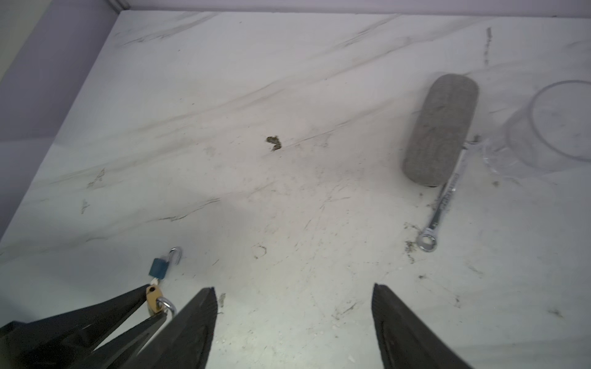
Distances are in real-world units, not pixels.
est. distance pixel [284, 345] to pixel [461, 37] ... 0.522 m
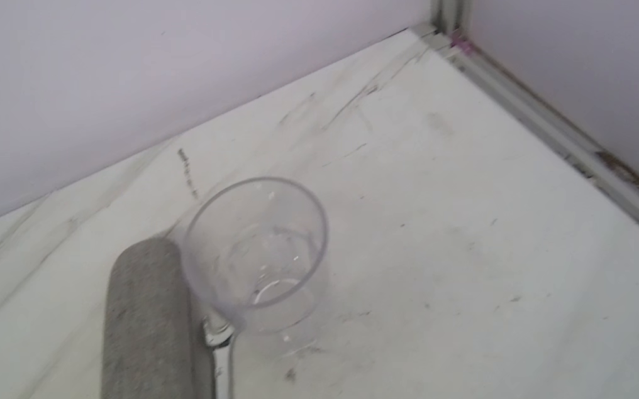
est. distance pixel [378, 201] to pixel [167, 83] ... 0.238 m
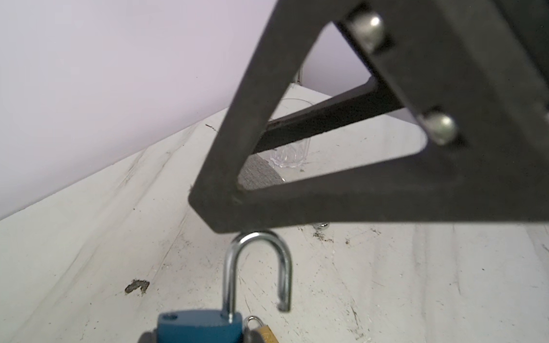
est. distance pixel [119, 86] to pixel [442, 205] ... 0.610 m
